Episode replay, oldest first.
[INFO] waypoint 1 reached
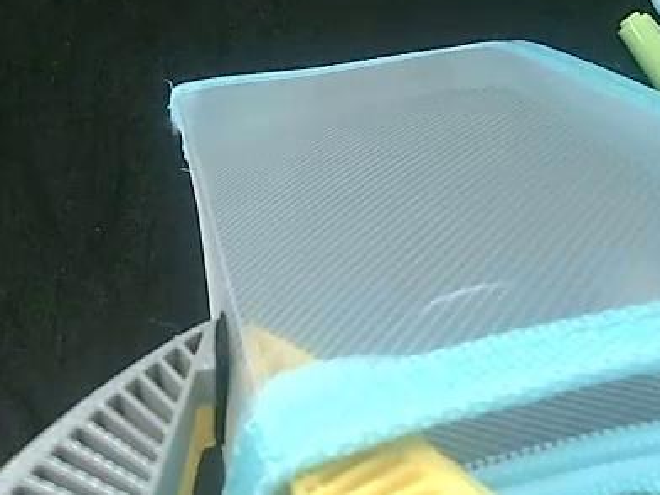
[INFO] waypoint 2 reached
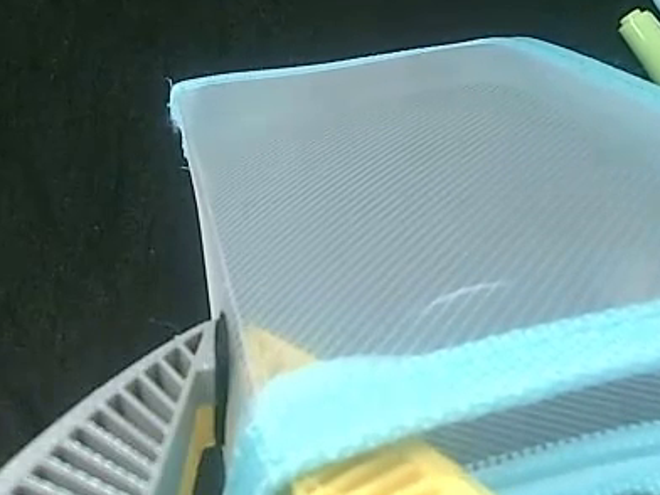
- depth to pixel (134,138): 28.3 centimeters
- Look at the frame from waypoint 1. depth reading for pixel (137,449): 10.5 centimeters
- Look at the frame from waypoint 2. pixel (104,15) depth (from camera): 28.4 centimeters
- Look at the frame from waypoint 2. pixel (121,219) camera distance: 28.3 centimeters
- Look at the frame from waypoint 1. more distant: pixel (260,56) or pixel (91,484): pixel (260,56)
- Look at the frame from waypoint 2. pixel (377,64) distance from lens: 28.6 centimeters
